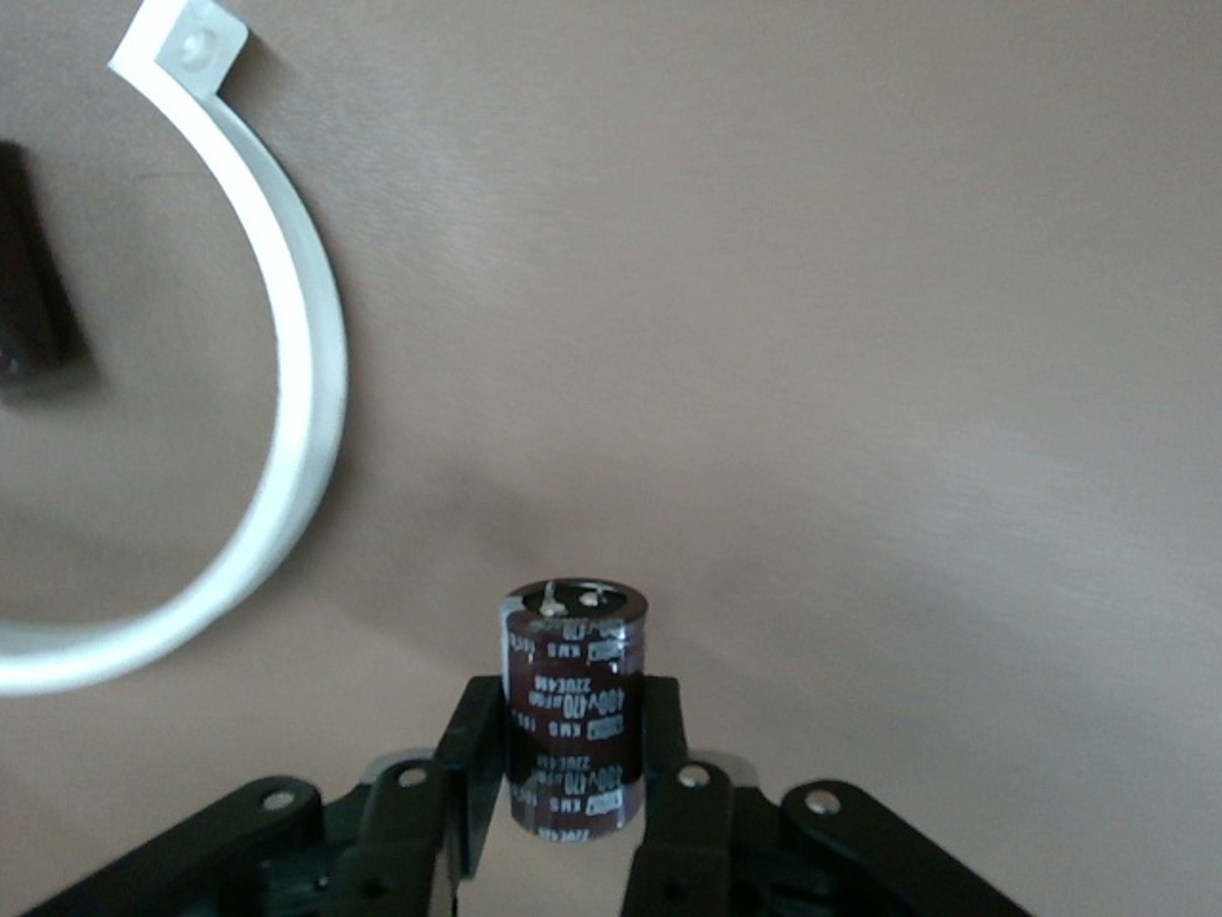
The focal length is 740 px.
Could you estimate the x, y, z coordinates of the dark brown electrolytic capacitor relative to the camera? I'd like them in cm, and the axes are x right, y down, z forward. (-0.8, 3.8, 13.8)
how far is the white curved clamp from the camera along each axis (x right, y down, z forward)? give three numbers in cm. (-7.5, -1.9, 16.7)
